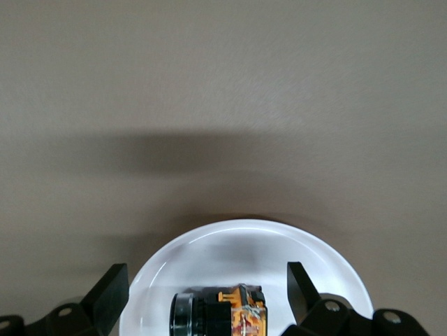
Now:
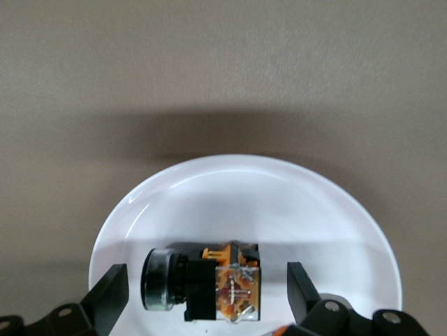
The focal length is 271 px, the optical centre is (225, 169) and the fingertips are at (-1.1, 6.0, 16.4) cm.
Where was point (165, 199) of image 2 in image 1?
[183, 252]
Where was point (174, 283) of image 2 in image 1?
[197, 323]
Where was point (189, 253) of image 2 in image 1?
[207, 296]
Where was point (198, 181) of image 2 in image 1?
[211, 237]
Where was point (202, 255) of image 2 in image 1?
[218, 298]
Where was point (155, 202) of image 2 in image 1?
[175, 256]
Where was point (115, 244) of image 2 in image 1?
[141, 291]
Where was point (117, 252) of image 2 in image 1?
[143, 298]
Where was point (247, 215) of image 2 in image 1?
[252, 263]
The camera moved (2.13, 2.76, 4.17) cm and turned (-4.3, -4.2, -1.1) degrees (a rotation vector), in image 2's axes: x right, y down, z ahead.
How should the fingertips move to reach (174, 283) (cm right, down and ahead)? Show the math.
Same point in image 1: (197, 323)
Lens distortion: small
Without the rotation = (197, 323) rotated by (4.3, 4.2, 1.1) degrees = (215, 296)
Shift in x = 215 − 174 = 41 px
Pixels from centre = 215 − 225 = -10 px
Depth = (focal length × move right − pixels from centre × move ahead) ÷ shift = (271 × 2.13 − (-10) × 4.17) ÷ 41 = (577.23 − (-41.7)) ÷ 41 = 618.93 ÷ 41 = 15.1 cm
Right of the camera = (x − centre x) × depth ÷ focal length = (174 − 225) × 15.1 ÷ 271 = -2.8 cm
Down from the camera = (y − centre y) × depth ÷ focal length = (283 − 169) × 15.1 ÷ 271 = 6.4 cm
Offset = (right, down, depth) − fingertips = (-2.8, 6.4, 15.1) − (-1.1, 6.0, 16.4) = (-1.7, 0.4, -1.3) cm
Between the fingers? yes
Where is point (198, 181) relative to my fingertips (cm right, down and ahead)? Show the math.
Same point in image 1: (211, 237)
Lens distortion: small
Without the rotation = (211, 237) rotated by (4.3, 4.2, 1.1) degrees = (230, 216)
Shift in y = 216 − 181 = 35 px
Pixels from centre = 216 − 169 = 47 px
Depth = (focal length × move down − pixels from centre × move ahead) ÷ shift = (271 × 2.76 − 47 × 4.17) ÷ 35 = (747.96 − 195.99) ÷ 35 = 551.97 ÷ 35 = 15.8 cm
Right of the camera = (x − centre x) × depth ÷ focal length = (198 − 225) × 15.8 ÷ 271 = -1.6 cm
Down from the camera = (y − centre y) × depth ÷ focal length = (181 − 169) × 15.8 ÷ 271 = 0.7 cm
Offset = (right, down, depth) − fingertips = (-1.6, 0.7, 15.8) − (-1.1, 6.0, 16.4) = (-0.5, -5.3, -0.6) cm
Between the fingers? no
